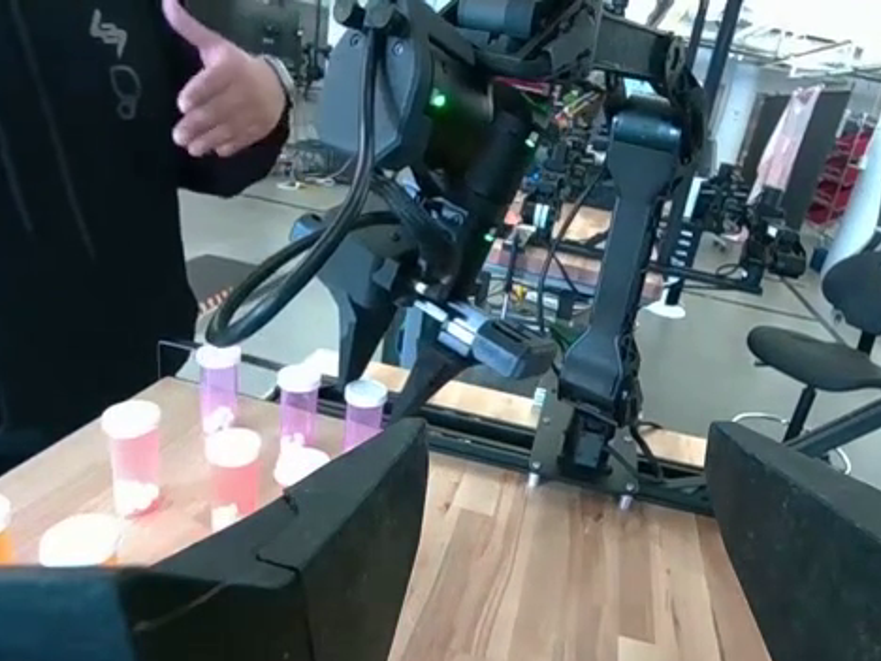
**Relative to the hand, does the white cap at (128, 417) fall on the left or right?**
left

**Looking down the gripper's axis, how far ahead of the tips is the white cap at (128, 417) in centimeters?**
19.9

